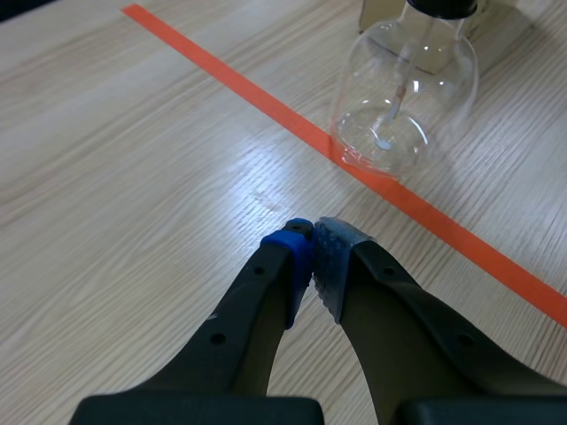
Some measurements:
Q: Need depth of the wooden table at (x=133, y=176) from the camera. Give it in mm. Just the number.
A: 266
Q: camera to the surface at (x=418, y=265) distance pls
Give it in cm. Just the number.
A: 23.8
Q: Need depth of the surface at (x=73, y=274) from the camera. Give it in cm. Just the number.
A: 22.7
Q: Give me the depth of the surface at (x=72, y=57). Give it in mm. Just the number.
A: 330
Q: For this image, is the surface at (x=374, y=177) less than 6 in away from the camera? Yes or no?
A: no
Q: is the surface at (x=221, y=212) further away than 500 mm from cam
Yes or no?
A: no
